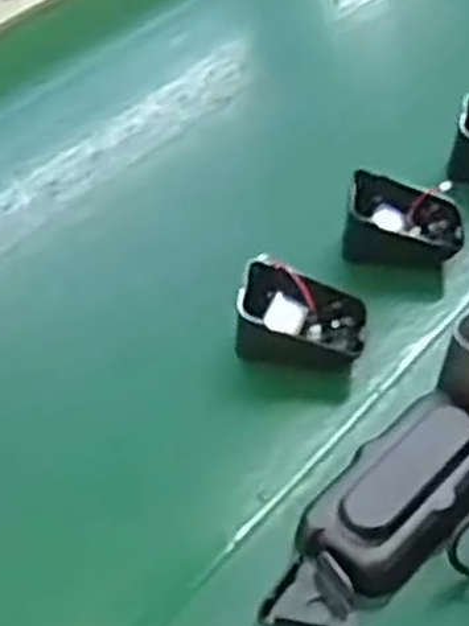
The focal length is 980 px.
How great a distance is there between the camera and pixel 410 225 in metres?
0.573

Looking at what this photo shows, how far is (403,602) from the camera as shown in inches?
16.46

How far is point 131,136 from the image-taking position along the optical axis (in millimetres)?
646

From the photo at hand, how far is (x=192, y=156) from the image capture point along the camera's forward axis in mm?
626

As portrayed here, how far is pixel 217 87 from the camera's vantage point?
2.251 feet

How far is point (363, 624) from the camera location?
1.344ft

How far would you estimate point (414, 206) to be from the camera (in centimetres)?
57.0

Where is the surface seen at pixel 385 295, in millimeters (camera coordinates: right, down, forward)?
(90, -10, 586)

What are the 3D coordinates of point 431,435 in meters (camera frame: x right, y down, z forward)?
(0.089, 0.056, 0.440)

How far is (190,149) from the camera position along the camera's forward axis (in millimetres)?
629

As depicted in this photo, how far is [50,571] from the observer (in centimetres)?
102.7
